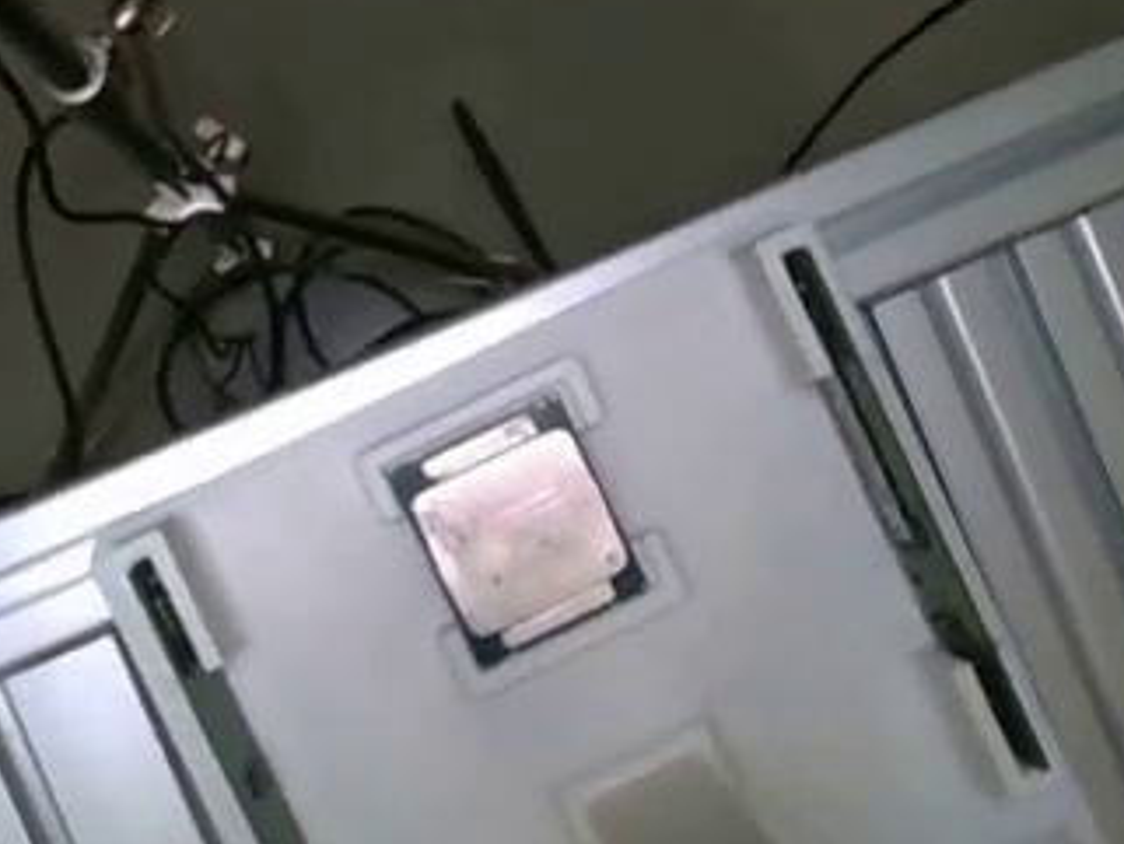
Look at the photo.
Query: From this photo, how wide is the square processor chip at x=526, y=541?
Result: approximately 4.3 centimeters
